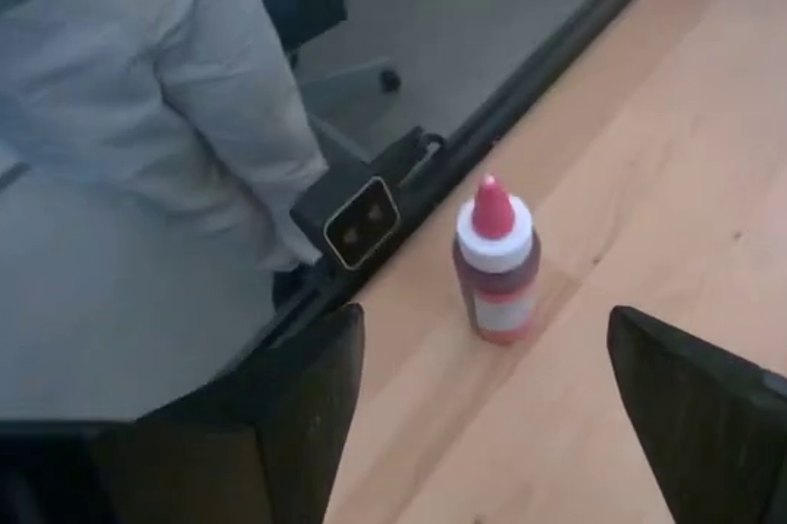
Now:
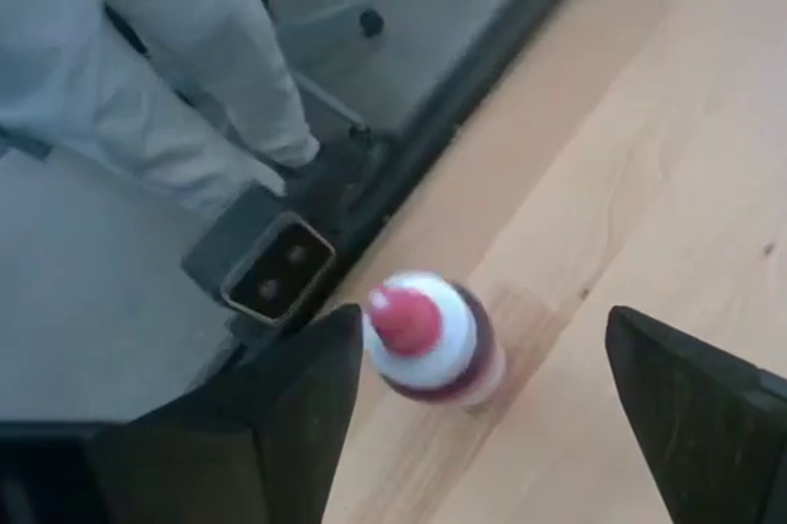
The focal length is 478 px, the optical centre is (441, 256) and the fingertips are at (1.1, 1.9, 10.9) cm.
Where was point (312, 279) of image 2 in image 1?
[380, 239]
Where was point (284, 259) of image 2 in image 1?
[365, 215]
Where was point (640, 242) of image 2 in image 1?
[639, 227]
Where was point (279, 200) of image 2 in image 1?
[371, 167]
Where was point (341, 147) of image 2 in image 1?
[407, 139]
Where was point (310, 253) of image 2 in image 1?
[384, 214]
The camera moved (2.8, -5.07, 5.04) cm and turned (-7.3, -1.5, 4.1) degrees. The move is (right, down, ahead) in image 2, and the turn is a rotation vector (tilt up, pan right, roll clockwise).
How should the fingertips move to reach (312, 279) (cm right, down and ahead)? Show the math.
Match in image 1: (380, 239)
Lens distortion: small
With the camera's turn undone = (380, 239) rotated by (7.3, 1.5, -4.1) degrees = (389, 182)
Shift in y = 182 - 279 = -97 px
Pixels from centre = 182 - 256 = -74 px
Depth = (focal length * move down - pixels from centre * move ahead) / shift = (478 * (-5.07) - (-74) * 5.04) / (-97) = (-2423.46 - (-372.96)) / (-97) = -2050.5 / (-97) = 21.1 cm
Right of the camera = (x - centre x) * depth / focal length = (312 - 441) * 21.1 / 478 = -5.7 cm
Down from the camera = (y - centre y) * depth / focal length = (279 - 256) * 21.1 / 478 = 1.0 cm
From the fingertips = (right, down, depth) - fingertips = (-5.7, 1.0, 21.1) - (1.1, 1.9, 10.9) = (-6.8, -0.9, 10.2) cm
Is that point where the fingertips would close? no
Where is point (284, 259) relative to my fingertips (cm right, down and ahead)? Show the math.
Match in image 1: (365, 215)
Lens distortion: small
With the camera's turn undone = (365, 215) rotated by (7.3, 1.5, -4.1) degrees = (372, 158)
Shift in y = 158 - 259 = -101 px
Pixels from centre = 158 - 256 = -98 px
Depth = (focal length * move down - pixels from centre * move ahead) / shift = (478 * (-5.07) - (-98) * 5.04) / (-101) = (-2423.46 - (-493.92)) / (-101) = -1929.54 / (-101) = 19.1 cm
Right of the camera = (x - centre x) * depth / focal length = (284 - 441) * 19.1 / 478 = -6.3 cm
Down from the camera = (y - centre y) * depth / focal length = (259 - 256) * 19.1 / 478 = 0.1 cm
From the fingertips = (right, down, depth) - fingertips = (-6.3, 0.1, 19.1) - (1.1, 1.9, 10.9) = (-7.4, -1.8, 8.2) cm
Is that point where the fingertips would close? no
